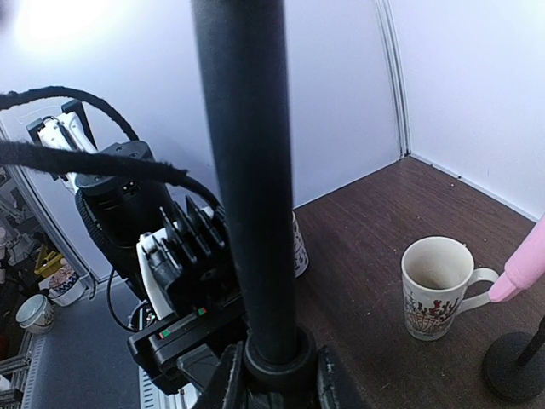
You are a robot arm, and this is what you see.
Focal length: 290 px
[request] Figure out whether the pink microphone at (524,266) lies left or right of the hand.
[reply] right
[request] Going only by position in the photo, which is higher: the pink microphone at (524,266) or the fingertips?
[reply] the pink microphone at (524,266)
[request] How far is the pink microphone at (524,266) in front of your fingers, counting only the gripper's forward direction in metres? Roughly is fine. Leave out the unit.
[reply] 0.07
